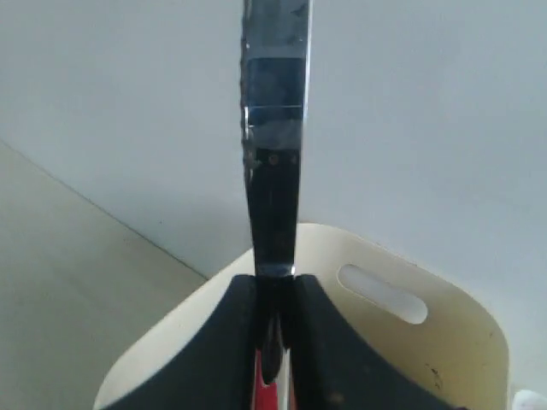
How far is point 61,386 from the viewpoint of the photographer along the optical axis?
342 mm

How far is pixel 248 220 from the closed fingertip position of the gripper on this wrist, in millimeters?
298

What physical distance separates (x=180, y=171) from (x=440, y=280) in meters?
0.27

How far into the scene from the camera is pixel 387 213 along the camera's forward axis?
335mm

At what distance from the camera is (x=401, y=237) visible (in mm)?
335

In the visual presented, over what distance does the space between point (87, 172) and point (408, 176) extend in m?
0.40

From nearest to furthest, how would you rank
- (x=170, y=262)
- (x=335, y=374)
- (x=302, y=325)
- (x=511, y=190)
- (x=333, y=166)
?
(x=335, y=374) → (x=302, y=325) → (x=511, y=190) → (x=333, y=166) → (x=170, y=262)

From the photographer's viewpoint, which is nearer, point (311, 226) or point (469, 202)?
point (469, 202)

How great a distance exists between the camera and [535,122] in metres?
0.26

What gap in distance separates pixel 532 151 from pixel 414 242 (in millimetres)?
106

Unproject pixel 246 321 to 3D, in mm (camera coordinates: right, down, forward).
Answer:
(-5, 28, 89)

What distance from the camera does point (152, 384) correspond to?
2.64 inches

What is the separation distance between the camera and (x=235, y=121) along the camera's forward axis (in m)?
0.39

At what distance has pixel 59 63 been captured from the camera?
1.639 ft

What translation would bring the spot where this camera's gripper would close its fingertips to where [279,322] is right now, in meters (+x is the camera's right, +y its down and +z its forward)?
(0.003, 0.004, -0.007)

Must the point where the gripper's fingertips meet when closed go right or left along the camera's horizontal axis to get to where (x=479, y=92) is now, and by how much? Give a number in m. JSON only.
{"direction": "right", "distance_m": 0.133}

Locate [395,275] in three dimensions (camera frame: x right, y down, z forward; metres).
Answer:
(0.099, 0.070, 0.342)

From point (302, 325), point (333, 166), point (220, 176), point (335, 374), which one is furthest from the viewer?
point (220, 176)

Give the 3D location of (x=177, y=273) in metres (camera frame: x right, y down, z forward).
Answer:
(-0.107, 0.096, 0.476)

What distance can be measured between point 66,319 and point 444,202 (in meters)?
0.35

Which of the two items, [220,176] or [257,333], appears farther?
[220,176]

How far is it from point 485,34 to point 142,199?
384 millimetres

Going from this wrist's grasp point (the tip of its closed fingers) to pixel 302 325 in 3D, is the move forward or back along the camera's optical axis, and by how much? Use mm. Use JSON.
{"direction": "back", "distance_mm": 28}

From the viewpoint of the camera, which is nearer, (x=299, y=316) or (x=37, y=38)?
(x=299, y=316)

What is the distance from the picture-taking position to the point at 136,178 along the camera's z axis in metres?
0.49

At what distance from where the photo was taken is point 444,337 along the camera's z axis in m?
0.33

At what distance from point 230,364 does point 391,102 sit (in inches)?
10.47
